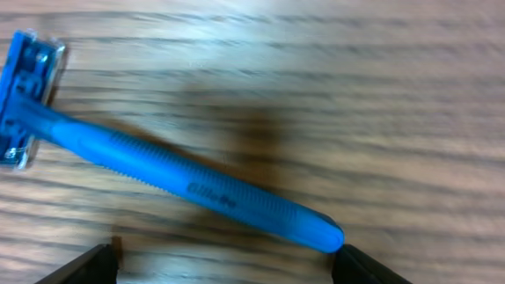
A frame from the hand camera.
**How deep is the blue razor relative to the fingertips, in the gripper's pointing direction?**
Roughly 1.2cm ahead of the tips.

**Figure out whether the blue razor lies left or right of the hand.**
Left, no doubt.

